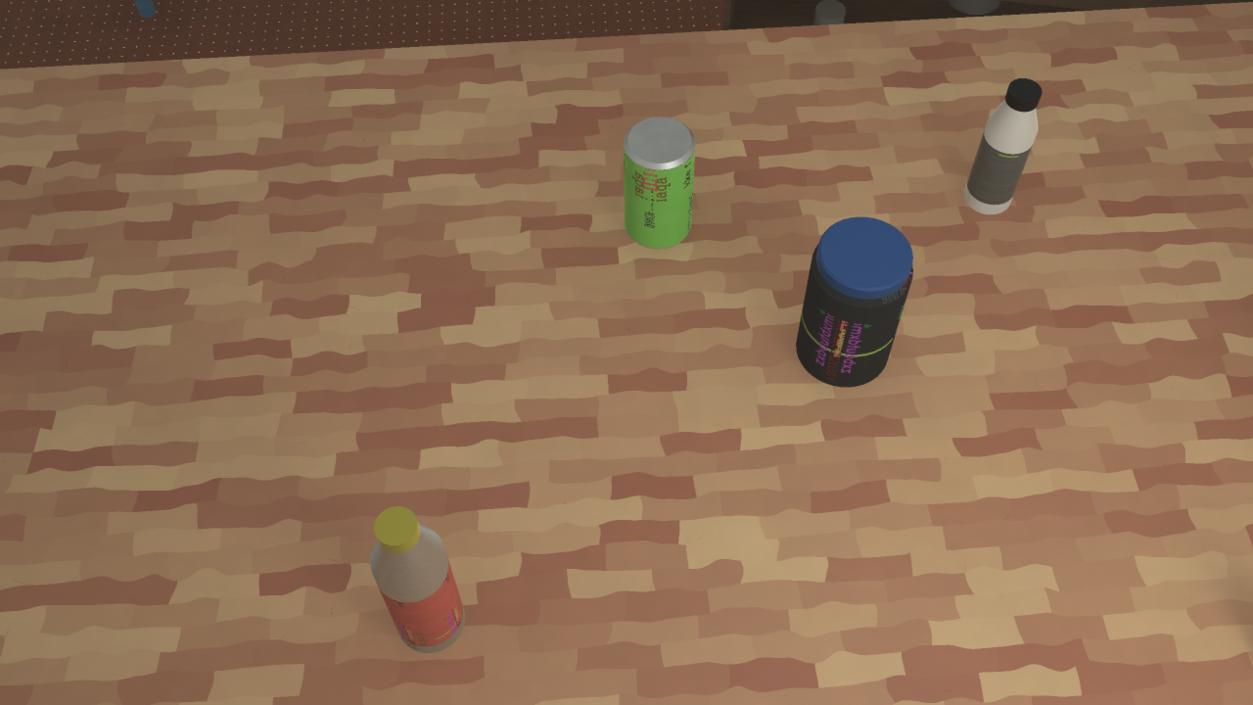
Identify the one closer to the camera: the can at pixel (659, 181) or the bottle at pixel (416, 582). Return JSON.

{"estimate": "bottle"}

Estimate the real-world distance between the can at pixel (659, 181) and the bottle at pixel (416, 582). I need it in inches. Return JSON.

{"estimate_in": 17}

For this image, determine the depth of the jar at pixel (854, 301). I need it in inches. Return JSON.

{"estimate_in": 40}

How far are the jar at pixel (854, 301) and the spot at (322, 127) from each other (inches)? Return JSON.

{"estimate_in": 24}

How far off is the spot at (837, 348) from the spot at (31, 522) (inches)? Return JSON.

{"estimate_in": 28}

please estimate depth for the spot at (837, 348)
I need it in inches. Return JSON.

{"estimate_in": 42}

Tell me the distance from the viewpoint to the spot at (31, 522). I need it in inches. Return JSON.

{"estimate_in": 42}

Say whether the spot at (119, 667) sits closer to the lens than the spot at (742, 328) does. Return JSON.

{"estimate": true}

